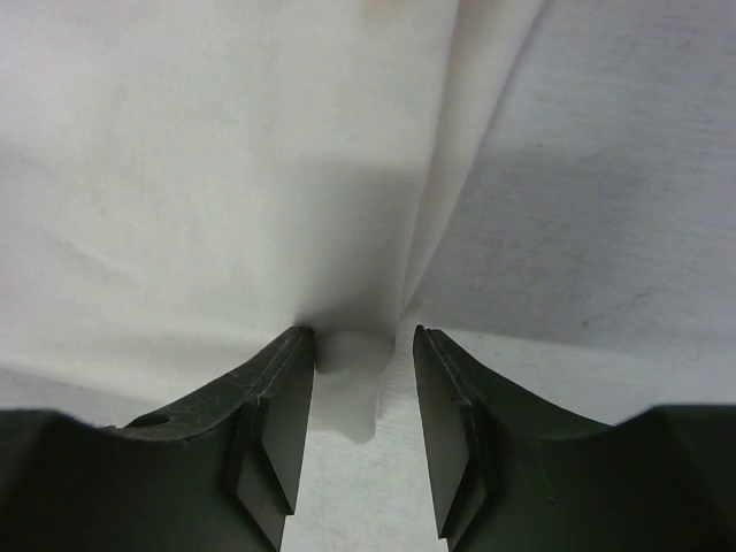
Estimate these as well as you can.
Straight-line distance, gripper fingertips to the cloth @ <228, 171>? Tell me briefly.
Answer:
Around 2.5 inches to the cloth @ <228, 171>.
